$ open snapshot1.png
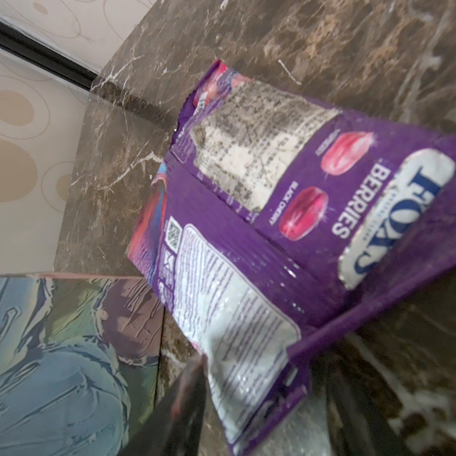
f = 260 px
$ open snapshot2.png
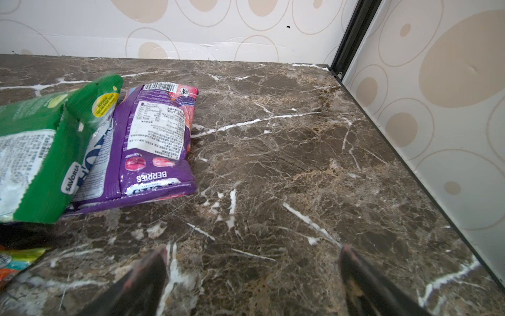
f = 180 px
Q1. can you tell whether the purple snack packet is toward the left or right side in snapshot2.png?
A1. left

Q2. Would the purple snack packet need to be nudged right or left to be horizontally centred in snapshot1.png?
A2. left

